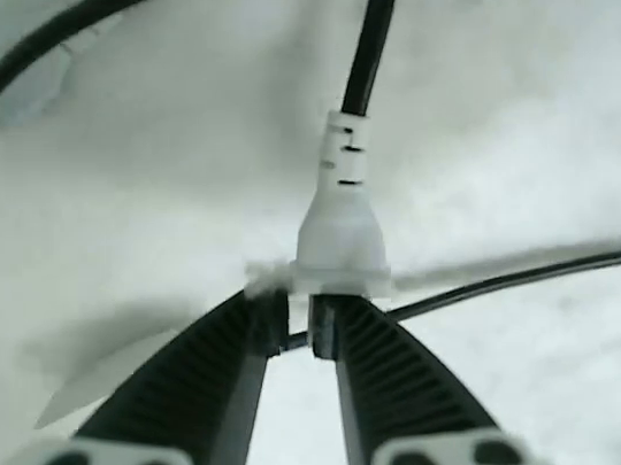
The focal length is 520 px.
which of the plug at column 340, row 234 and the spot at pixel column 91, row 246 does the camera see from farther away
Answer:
The spot at pixel column 91, row 246.
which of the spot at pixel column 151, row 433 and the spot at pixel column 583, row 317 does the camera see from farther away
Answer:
The spot at pixel column 583, row 317.
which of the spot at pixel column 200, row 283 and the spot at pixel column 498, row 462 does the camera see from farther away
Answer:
The spot at pixel column 200, row 283.
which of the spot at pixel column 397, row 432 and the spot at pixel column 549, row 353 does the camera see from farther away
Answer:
The spot at pixel column 549, row 353.
